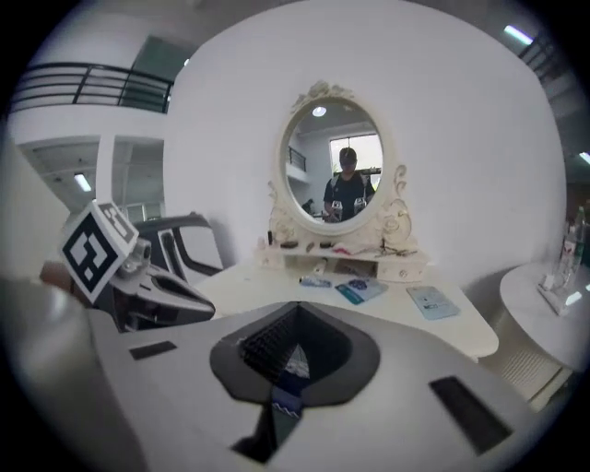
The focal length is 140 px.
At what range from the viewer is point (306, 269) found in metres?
0.60

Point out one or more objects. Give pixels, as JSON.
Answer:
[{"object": "cream tabletop", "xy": [462, 329]}, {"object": "oval mirror", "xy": [344, 166]}]

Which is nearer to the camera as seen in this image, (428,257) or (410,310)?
(410,310)

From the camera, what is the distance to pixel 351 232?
56.6cm

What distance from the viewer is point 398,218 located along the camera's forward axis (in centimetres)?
47.7

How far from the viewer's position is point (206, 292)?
0.46 metres

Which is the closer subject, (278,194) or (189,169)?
(278,194)

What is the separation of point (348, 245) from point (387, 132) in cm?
49.0

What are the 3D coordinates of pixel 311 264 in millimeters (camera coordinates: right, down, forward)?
(60, 133, 655)

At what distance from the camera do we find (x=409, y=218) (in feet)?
1.51

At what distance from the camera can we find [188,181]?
1.08 metres

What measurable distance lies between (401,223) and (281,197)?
54.2cm

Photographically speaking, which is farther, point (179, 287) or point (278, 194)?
point (278, 194)

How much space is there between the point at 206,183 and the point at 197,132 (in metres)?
0.54

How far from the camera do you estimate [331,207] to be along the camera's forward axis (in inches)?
23.75

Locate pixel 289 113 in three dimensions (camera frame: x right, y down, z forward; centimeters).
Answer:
(-4.8, -60.9, 56.2)

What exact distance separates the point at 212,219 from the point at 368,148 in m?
1.10

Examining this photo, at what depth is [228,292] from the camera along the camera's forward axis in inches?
18.00
